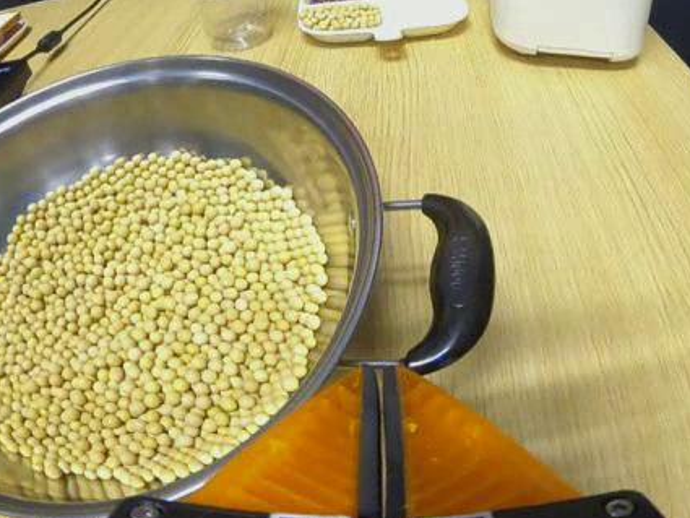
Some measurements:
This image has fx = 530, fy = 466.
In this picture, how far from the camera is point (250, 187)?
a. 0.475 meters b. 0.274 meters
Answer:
b
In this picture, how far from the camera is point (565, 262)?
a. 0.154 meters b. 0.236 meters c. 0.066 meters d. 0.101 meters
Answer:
b
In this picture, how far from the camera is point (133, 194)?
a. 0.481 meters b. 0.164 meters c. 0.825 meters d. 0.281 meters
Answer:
d
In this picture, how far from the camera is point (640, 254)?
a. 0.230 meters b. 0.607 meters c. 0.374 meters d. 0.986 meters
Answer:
a
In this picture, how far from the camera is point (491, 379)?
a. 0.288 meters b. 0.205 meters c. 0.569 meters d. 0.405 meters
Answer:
b
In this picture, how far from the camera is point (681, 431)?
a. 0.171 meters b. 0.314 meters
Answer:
a
